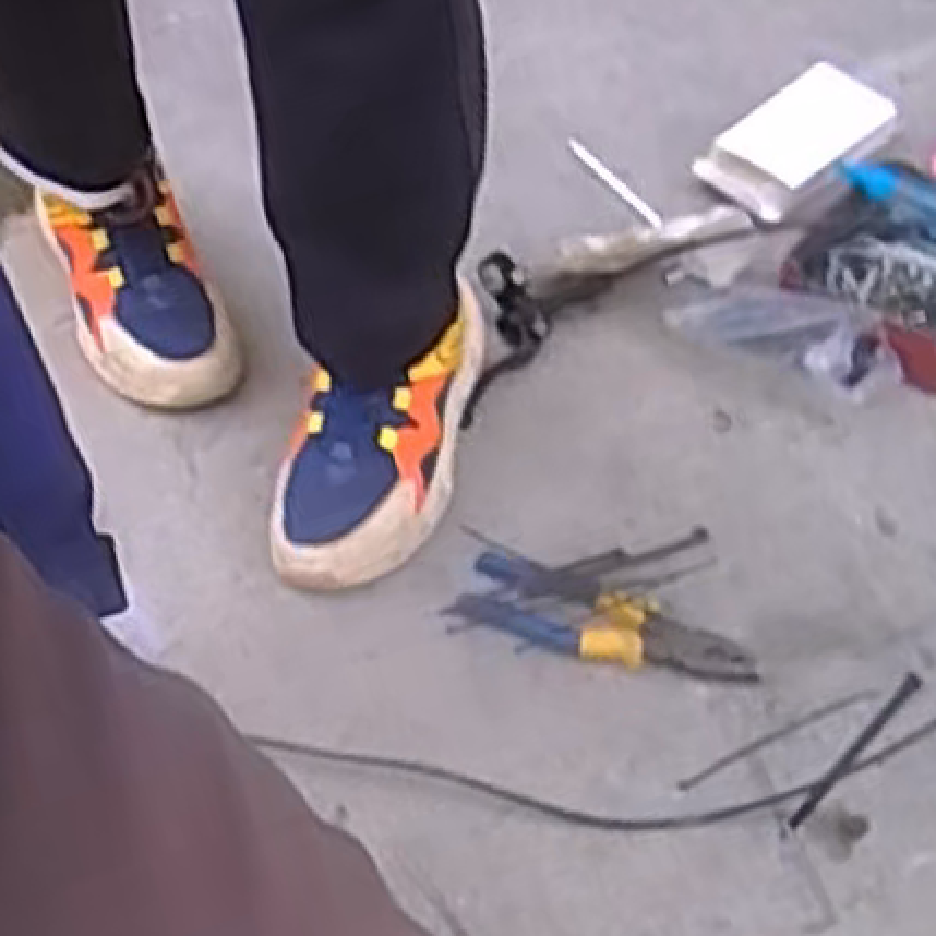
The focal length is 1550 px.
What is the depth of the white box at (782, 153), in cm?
123.6
